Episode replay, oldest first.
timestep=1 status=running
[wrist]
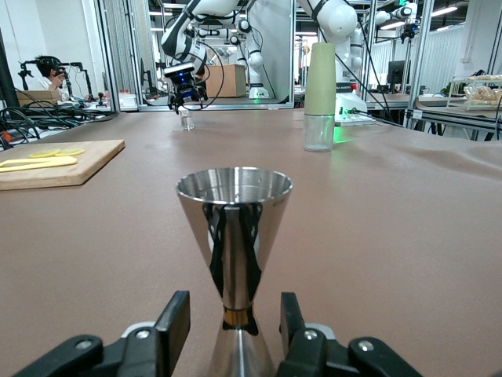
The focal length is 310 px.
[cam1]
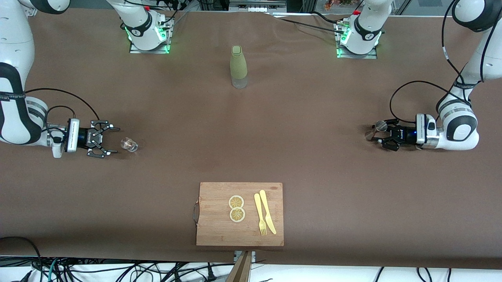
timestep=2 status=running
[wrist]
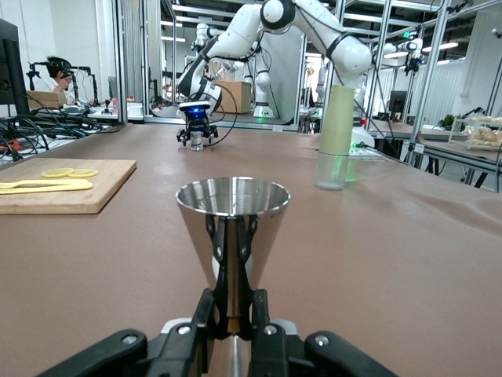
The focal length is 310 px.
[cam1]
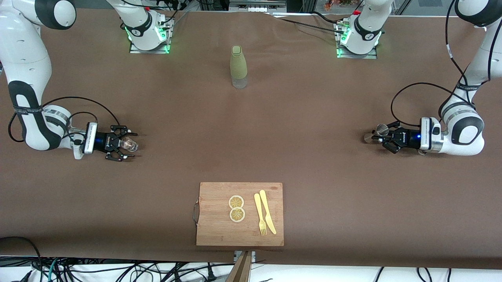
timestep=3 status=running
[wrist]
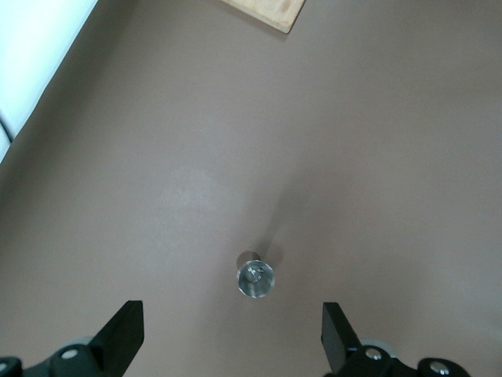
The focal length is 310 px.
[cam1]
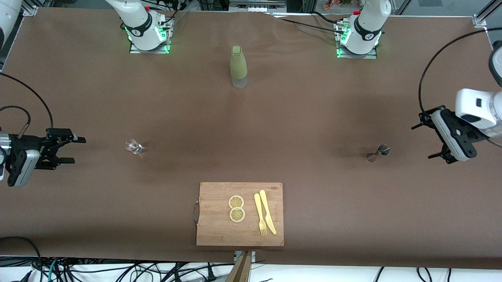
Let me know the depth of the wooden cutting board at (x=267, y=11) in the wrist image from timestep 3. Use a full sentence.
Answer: In camera coordinates, the wooden cutting board at (x=267, y=11) in the wrist image from timestep 3 has a depth of 51.2 cm.
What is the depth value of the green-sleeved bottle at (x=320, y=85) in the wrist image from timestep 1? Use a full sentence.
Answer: The distance between the lens and the green-sleeved bottle at (x=320, y=85) in the wrist image from timestep 1 is 66.8 cm.
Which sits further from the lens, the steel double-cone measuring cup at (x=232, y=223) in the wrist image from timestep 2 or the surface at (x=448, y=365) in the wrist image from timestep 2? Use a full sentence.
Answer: Of the surface at (x=448, y=365) in the wrist image from timestep 2 and the steel double-cone measuring cup at (x=232, y=223) in the wrist image from timestep 2, the more remote from the camera is the surface at (x=448, y=365) in the wrist image from timestep 2.
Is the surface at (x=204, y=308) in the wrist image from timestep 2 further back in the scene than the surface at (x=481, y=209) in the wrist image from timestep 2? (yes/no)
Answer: No
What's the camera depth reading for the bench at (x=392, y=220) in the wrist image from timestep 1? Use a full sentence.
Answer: Looking through the camera, the bench at (x=392, y=220) in the wrist image from timestep 1 is about 35.5 cm away.
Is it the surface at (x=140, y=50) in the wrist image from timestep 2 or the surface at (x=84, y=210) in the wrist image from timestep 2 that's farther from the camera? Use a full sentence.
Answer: Checking the surface at (x=140, y=50) in the wrist image from timestep 2 against the surface at (x=84, y=210) in the wrist image from timestep 2, the farther from the camera turns out to be the surface at (x=140, y=50) in the wrist image from timestep 2.
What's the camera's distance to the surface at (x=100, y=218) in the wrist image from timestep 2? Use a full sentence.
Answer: The distance between the camera and the surface at (x=100, y=218) in the wrist image from timestep 2 comes out to 47.0 cm.
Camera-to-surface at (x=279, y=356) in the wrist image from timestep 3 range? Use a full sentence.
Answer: As far as I can tell, the surface at (x=279, y=356) in the wrist image from timestep 3 is 49.7 cm from the camera.
